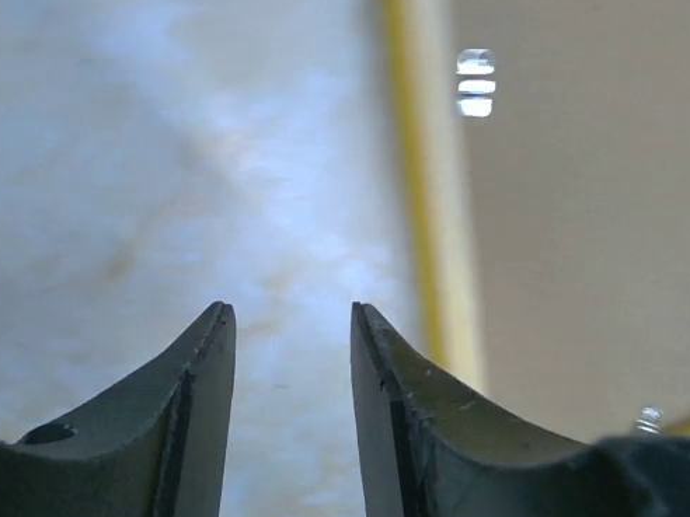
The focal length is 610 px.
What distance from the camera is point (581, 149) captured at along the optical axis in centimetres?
25.8

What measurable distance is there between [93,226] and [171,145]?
40mm

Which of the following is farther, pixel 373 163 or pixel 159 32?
pixel 373 163

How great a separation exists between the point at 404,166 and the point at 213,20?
89 mm

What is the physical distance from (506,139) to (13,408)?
215mm

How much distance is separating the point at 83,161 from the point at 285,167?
7.1 centimetres

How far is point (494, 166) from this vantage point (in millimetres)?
248

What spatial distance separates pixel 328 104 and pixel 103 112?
7.9cm

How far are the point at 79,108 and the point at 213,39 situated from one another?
50 mm

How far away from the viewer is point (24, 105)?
7.32 inches

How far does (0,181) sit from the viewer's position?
0.19m

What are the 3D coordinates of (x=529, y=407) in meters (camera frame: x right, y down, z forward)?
(0.085, 0.069, 0.293)

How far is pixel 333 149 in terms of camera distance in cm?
22.5

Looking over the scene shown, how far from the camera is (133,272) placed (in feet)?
0.70

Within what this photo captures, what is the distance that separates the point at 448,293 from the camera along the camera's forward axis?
26.0 centimetres

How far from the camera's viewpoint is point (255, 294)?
9.14 inches

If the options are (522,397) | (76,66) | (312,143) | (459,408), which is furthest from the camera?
(522,397)

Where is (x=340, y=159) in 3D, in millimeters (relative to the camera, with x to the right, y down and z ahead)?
(-2, -37, 226)

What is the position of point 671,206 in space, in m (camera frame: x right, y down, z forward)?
(0.145, -0.024, 0.283)

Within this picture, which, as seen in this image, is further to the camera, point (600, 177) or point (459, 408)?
point (600, 177)

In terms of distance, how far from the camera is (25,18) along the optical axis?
0.18 m

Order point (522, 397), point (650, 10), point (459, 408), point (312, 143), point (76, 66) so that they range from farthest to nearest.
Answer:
point (522, 397) → point (650, 10) → point (312, 143) → point (76, 66) → point (459, 408)

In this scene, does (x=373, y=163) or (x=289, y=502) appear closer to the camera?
(x=373, y=163)
